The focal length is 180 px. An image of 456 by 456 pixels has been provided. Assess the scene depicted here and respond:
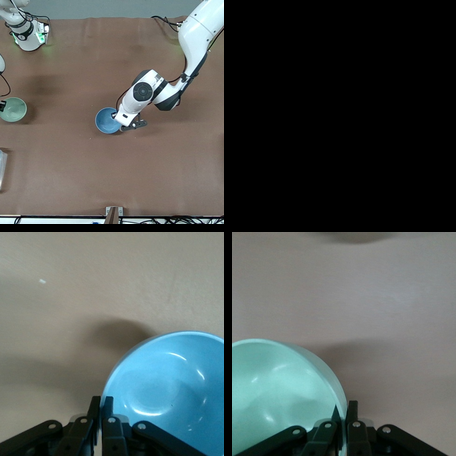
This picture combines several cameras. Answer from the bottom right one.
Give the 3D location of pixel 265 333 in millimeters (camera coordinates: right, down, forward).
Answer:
(-102, -14, 244)

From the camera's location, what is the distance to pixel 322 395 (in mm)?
190

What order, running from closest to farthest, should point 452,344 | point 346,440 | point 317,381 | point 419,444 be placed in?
point 419,444, point 346,440, point 317,381, point 452,344

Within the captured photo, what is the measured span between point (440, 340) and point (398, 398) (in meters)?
0.097

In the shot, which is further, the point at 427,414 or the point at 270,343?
the point at 427,414

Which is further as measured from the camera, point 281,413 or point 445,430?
point 445,430

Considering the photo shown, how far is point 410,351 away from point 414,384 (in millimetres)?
45

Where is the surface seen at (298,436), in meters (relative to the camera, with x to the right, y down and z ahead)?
(-0.026, 0.055, 0.108)

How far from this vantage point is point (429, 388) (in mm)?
237

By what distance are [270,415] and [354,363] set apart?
0.113 metres

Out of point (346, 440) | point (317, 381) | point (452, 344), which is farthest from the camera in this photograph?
point (452, 344)

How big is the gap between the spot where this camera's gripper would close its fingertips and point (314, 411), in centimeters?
4.7

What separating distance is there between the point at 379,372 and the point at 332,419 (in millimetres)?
126

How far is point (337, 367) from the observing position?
0.242m

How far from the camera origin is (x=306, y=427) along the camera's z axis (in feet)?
0.635

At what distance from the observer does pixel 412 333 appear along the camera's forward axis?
233 mm

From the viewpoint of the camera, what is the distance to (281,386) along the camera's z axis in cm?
19.5

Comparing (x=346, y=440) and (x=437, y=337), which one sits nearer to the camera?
(x=346, y=440)

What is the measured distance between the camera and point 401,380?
0.784ft

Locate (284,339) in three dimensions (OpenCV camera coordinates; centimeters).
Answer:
(-7.7, -0.6, 24.3)

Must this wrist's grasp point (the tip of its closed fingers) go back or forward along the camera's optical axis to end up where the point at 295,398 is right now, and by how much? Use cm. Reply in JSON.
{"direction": "forward", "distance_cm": 3.2}

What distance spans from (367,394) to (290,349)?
0.144 meters

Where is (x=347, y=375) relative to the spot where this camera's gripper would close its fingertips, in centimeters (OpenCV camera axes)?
(0.2, -1.8, 7.8)

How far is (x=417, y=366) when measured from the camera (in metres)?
0.236

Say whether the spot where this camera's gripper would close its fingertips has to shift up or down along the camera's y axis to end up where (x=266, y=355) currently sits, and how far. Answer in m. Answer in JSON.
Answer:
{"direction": "up", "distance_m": 0.050}

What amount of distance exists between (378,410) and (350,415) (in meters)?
0.125

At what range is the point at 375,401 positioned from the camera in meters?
0.243
